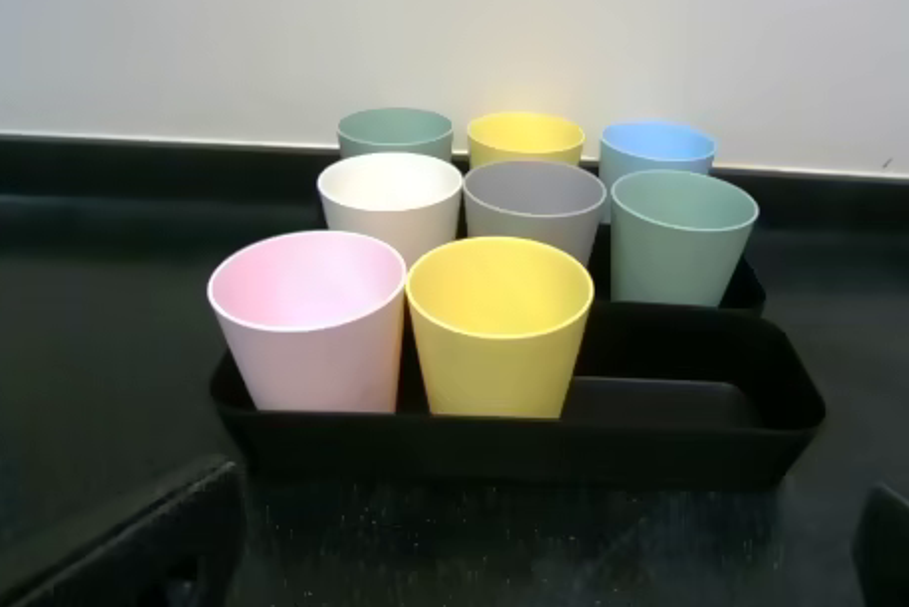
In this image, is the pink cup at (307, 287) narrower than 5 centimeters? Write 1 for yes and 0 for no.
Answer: 0
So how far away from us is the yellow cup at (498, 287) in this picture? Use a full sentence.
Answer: The yellow cup at (498, 287) sits 29.3 centimeters from the camera.
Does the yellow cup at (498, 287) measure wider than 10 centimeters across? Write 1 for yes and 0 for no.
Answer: 0
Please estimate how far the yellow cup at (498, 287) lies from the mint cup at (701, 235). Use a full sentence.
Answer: The distance separating the yellow cup at (498, 287) and the mint cup at (701, 235) is roughly 10.4 centimeters.
